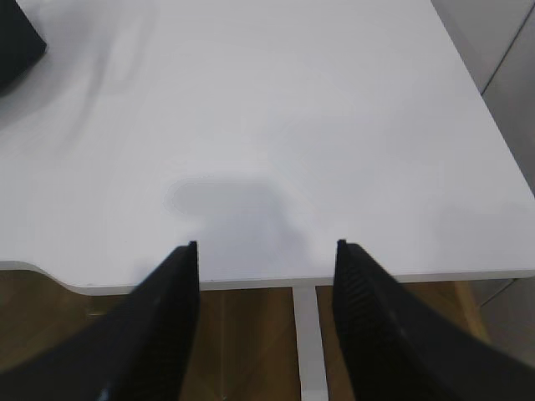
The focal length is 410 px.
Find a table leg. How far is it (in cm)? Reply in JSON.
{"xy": [313, 376], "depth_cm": 104.2}
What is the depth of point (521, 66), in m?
0.513
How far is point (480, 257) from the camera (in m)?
0.341
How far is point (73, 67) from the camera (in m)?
0.458
